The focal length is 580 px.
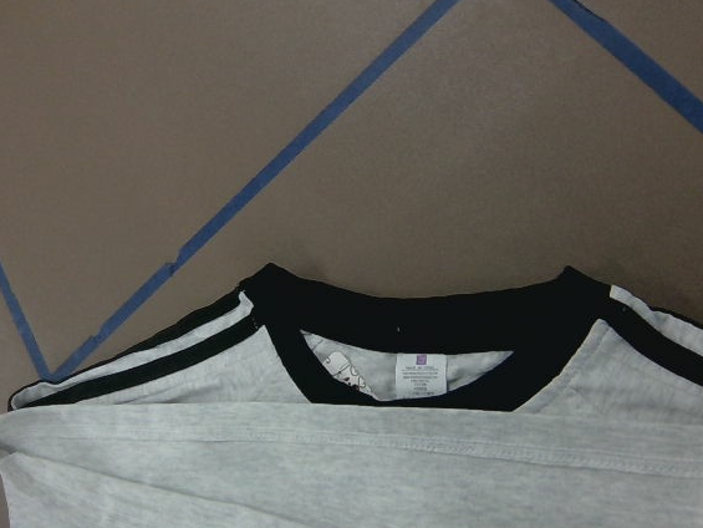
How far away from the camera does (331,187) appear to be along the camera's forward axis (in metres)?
0.330

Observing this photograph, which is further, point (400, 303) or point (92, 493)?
point (92, 493)

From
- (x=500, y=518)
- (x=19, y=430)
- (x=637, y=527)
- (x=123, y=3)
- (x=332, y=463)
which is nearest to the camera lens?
(x=637, y=527)

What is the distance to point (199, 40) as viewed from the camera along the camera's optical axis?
389 mm

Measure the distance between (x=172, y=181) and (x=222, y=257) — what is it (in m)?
0.069

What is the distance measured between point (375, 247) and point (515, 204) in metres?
0.076

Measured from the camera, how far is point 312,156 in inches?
13.32

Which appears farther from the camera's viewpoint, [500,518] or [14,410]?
[14,410]

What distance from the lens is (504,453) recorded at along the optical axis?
0.267m

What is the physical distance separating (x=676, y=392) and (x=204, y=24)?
35.2 centimetres

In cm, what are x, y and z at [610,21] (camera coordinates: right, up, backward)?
(12.6, 11.8, -28.5)

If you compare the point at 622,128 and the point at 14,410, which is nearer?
the point at 622,128

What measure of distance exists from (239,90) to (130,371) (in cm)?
19.2

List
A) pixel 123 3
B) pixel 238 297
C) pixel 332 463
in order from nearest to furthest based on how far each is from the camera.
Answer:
1. pixel 332 463
2. pixel 238 297
3. pixel 123 3

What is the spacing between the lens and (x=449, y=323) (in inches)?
11.32

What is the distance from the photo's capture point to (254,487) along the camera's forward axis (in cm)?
31.3

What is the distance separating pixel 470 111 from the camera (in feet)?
1.000

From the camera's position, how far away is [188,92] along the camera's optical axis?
385mm

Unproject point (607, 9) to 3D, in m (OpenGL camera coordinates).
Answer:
(0.125, 0.125, -0.286)

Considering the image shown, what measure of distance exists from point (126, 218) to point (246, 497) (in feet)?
0.656

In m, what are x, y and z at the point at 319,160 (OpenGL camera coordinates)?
(-0.019, 0.061, -0.336)

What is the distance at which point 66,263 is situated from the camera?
0.403 metres

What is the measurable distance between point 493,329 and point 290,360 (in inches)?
4.40
